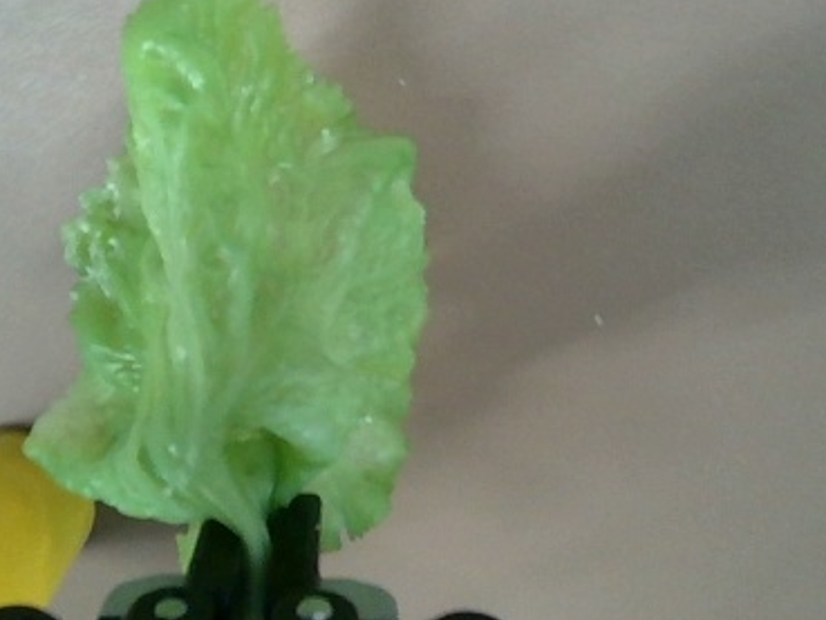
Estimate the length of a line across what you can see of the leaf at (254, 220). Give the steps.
True size ~ 8.3 cm
Endpoints: (204, 522), (286, 36)
Apparent size = sqrt((286 - 204)**2 + (522 - 36)**2) = 493 px
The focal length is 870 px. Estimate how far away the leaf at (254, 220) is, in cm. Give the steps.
Depth = focal length * true size / apparent size = 870 * 8.3 / 493 = 14.6 cm
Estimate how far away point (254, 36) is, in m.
0.15
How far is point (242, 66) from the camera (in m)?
0.14
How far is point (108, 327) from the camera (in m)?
0.15
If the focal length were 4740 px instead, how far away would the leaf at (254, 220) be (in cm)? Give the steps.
Depth = focal length * true size / apparent size = 4740 * 8.3 / 493 = 79.8 cm
